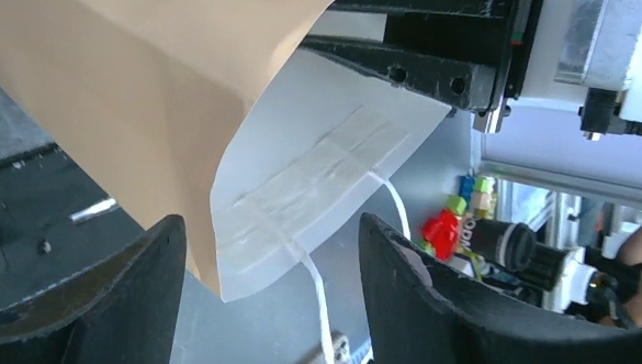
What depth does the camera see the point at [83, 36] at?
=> about 190 mm
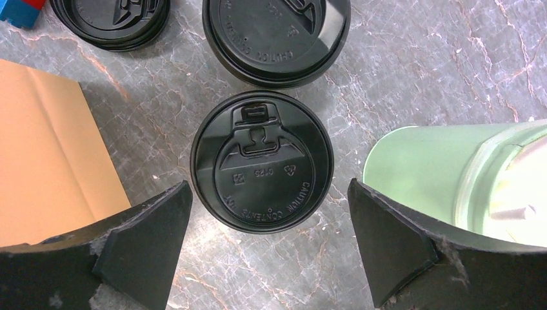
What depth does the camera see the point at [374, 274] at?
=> about 113 mm
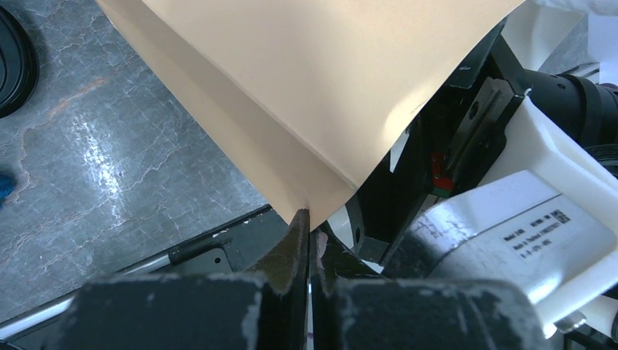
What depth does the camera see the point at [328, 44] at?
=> about 113 mm
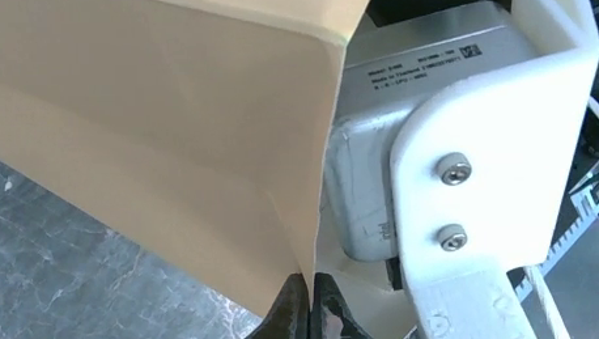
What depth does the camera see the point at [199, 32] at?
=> about 91 mm
